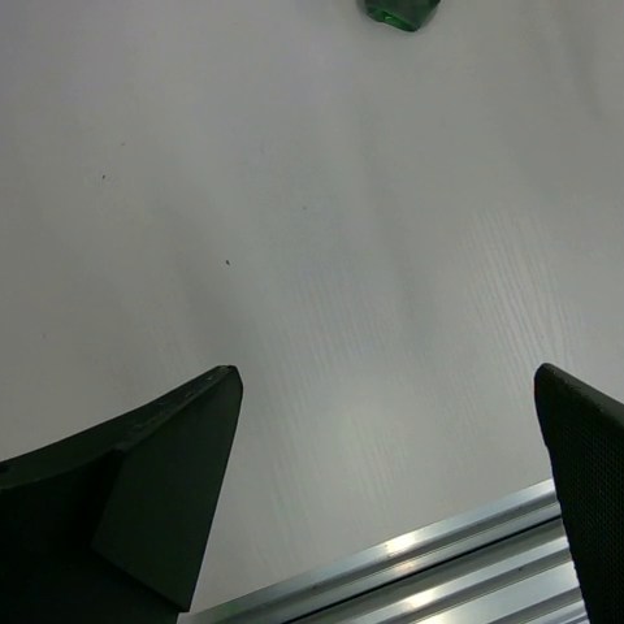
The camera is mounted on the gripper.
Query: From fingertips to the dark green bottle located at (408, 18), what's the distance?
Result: The gap is 257 millimeters.
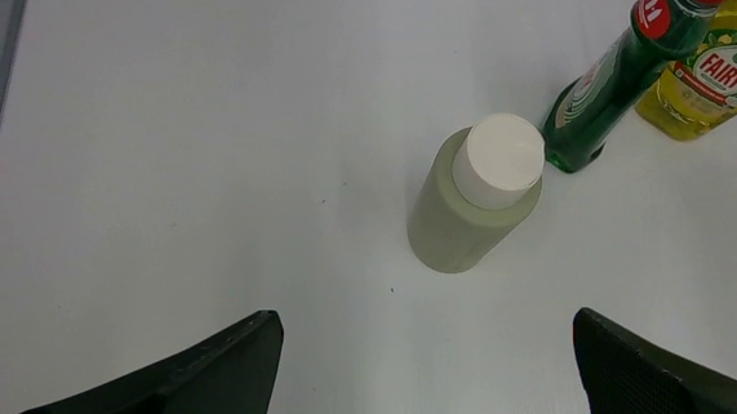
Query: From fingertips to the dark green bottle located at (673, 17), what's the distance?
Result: The gap is 272 millimeters.
